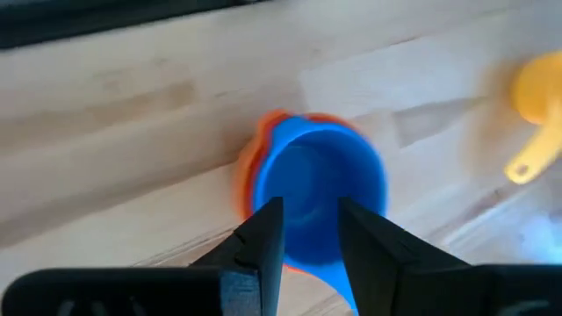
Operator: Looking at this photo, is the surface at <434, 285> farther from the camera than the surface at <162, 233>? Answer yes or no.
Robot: no
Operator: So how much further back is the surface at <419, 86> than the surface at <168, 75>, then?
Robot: approximately 0.068 m
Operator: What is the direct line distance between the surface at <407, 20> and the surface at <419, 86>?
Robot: approximately 0.054 m
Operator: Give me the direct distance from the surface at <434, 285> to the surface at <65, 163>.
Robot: approximately 0.184 m
